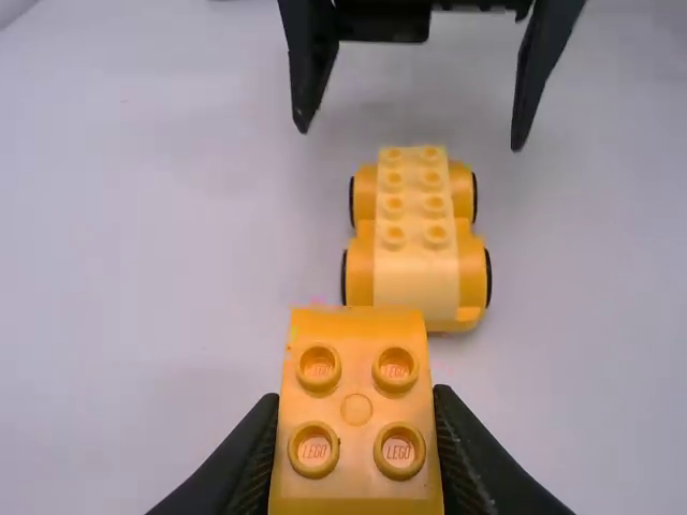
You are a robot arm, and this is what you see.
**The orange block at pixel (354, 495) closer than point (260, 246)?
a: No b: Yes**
b

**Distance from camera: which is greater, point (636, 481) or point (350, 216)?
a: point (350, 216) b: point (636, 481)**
a

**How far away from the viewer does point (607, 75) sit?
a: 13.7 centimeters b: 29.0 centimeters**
b

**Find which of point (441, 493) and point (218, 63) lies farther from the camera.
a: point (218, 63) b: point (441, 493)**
a

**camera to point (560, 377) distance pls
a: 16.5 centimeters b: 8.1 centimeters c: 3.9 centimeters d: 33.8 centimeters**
a

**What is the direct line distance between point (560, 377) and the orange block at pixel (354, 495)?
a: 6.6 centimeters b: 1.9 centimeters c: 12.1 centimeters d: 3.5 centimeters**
c

